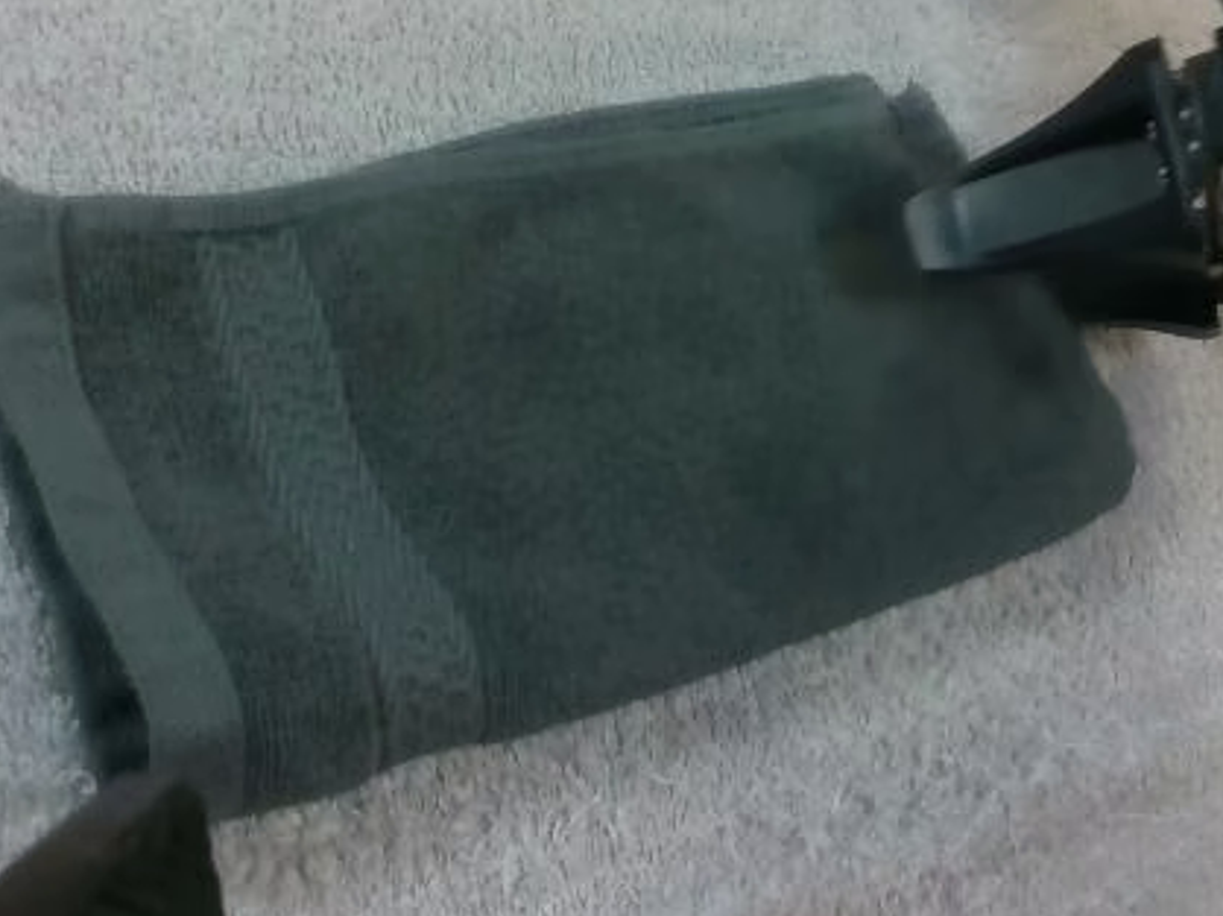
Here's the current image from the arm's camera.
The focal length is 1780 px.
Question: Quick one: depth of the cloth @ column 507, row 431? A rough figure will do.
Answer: 39 cm

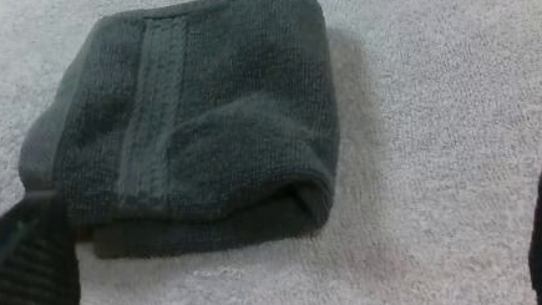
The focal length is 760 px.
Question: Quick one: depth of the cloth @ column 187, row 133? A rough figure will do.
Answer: 36 cm

